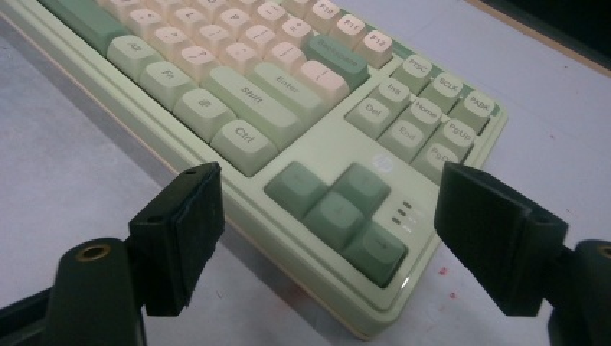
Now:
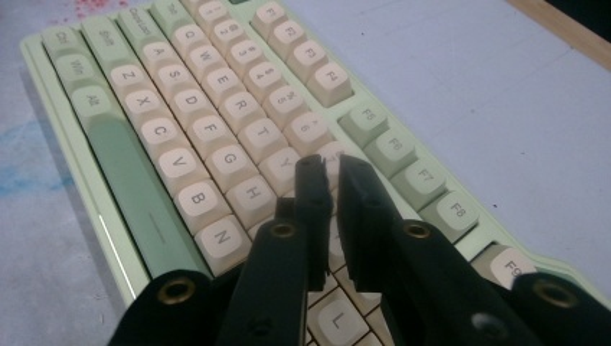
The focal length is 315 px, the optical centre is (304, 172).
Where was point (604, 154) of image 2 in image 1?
[392, 0]
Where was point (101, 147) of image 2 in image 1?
out of view
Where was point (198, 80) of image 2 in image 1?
out of view
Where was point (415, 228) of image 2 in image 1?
on the gripper
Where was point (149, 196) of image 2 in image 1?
out of view
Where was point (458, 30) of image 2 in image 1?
out of view
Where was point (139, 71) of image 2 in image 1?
out of view
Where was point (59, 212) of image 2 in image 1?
out of view
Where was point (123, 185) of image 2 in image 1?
out of view
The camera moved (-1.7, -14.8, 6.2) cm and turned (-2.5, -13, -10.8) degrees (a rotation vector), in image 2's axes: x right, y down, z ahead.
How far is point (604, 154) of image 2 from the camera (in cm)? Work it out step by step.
Match in image 1: (392, 0)
Lens distortion: small
Without the rotation = (392, 0) rotated by (2.5, 13, 10.8) degrees = (517, -9)
Parallax in y = -9 - 154 = -163 px
Pixels from centre = -9 - 172 = -181 px
Depth = (focal length · move down - pixels from centre · move ahead) / parallax = (315 · (-14.8) - (-181) · 6.2) / (-163) = (-4662 - (-1122.2)) / (-163) = -3539.8 / (-163) = 21.7 cm
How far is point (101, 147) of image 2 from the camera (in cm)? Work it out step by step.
Match in image 1: out of view, so can't triangulate
Depth by eye ≈ 13.0 cm
